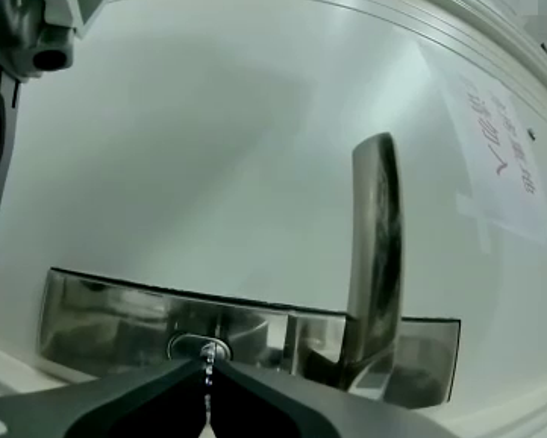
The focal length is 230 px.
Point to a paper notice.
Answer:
(511, 153)

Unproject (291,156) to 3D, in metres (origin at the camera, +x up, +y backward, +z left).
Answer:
(0.050, -0.185, -0.015)

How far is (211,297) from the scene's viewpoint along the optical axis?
140 mm

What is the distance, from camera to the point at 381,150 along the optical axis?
109 mm

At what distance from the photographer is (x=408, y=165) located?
206mm

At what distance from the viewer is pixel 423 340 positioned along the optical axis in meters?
0.155

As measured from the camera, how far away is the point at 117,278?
5.18 inches

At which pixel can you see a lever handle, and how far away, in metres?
(376, 244), 0.097 metres

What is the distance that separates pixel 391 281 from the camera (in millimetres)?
89

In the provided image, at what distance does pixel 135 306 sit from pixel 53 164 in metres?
0.160

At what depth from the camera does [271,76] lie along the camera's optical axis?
21.4 centimetres

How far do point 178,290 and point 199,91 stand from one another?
0.177 meters

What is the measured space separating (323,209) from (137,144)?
0.525 ft

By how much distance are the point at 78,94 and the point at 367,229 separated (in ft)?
0.960

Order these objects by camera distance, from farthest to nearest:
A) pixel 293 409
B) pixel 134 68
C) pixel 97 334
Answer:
pixel 134 68 > pixel 97 334 > pixel 293 409

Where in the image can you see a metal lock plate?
(117, 317)

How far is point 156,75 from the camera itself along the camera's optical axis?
7.73 inches

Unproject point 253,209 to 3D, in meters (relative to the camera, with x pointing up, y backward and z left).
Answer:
(0.007, -0.166, 0.014)

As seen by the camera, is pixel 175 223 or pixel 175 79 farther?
pixel 175 79

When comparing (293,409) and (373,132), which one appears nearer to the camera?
(293,409)

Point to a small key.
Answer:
[209,356]
